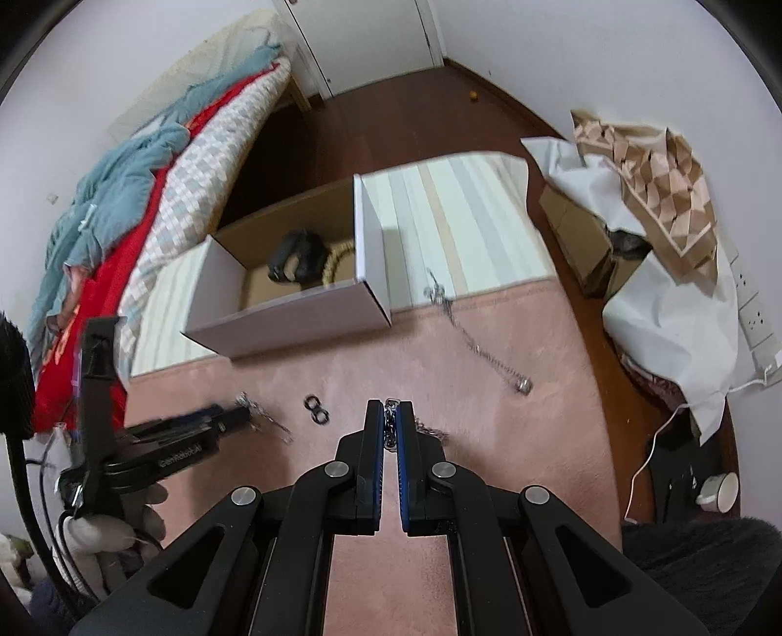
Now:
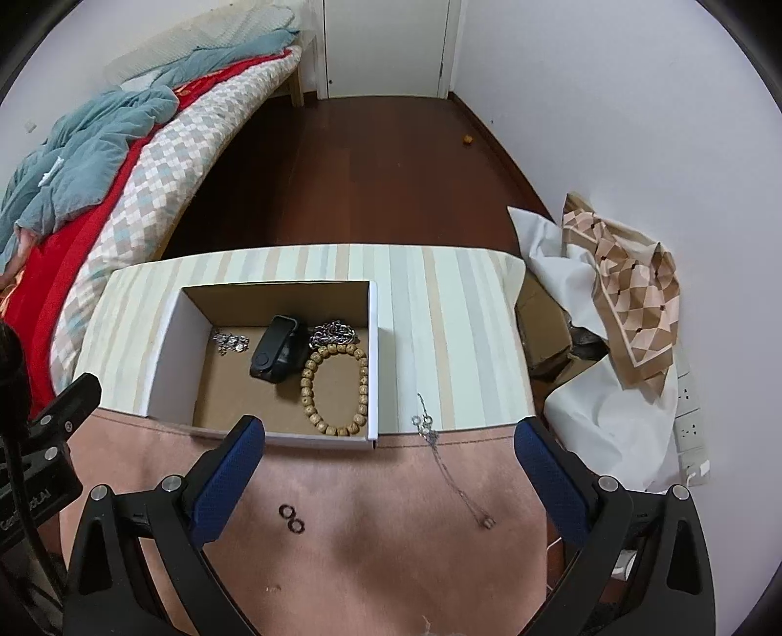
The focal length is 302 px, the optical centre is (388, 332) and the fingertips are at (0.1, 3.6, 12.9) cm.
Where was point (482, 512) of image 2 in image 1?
[515, 375]
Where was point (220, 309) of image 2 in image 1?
[246, 247]
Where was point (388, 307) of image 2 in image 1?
[391, 210]
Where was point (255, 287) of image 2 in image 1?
[268, 215]
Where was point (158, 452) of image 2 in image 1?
[203, 384]
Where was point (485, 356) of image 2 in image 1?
[488, 226]
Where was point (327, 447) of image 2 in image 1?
[345, 329]
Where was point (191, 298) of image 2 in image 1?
[220, 242]
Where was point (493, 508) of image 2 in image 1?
[526, 370]
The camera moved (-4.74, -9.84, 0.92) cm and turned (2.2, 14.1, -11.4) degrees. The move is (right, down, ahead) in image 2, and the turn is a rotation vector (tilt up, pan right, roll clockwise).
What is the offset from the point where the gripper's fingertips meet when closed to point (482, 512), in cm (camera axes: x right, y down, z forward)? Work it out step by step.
Match in image 1: (515, 375)
Lens distortion: too large to triangulate
Depth ≈ 21.1 cm
Right of the camera ≈ 7.8 cm
Down from the camera ≈ 15.0 cm
Offset = (right, down, depth) − fingertips = (7.8, 15.0, 21.1) − (0.1, 3.6, 12.9) = (7.7, 11.4, 8.2) cm
Between the fingers? no
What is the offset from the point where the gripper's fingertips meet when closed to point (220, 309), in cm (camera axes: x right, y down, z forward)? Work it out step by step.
Match in image 1: (246, 247)
Lens distortion: too large to triangulate
Depth ≈ 25.3 cm
Right of the camera ≈ -15.9 cm
Down from the camera ≈ -2.1 cm
Offset = (right, down, depth) − fingertips = (-15.9, -2.1, 25.3) − (0.1, 3.6, 12.9) = (-16.0, -5.7, 12.4) cm
Between the fingers? no
